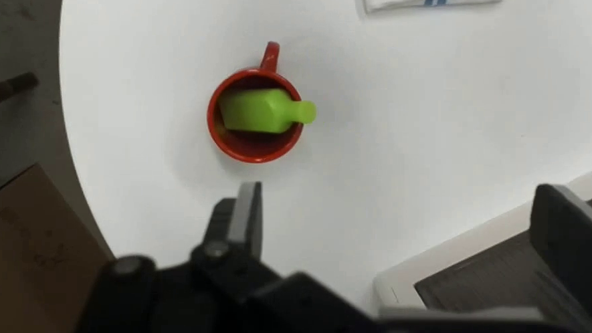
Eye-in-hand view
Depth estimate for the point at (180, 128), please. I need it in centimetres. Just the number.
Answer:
52.5
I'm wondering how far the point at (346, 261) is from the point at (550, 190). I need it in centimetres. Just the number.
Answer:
43.5
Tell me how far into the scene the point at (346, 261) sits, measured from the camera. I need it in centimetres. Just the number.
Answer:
57.3
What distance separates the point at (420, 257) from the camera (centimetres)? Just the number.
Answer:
56.6
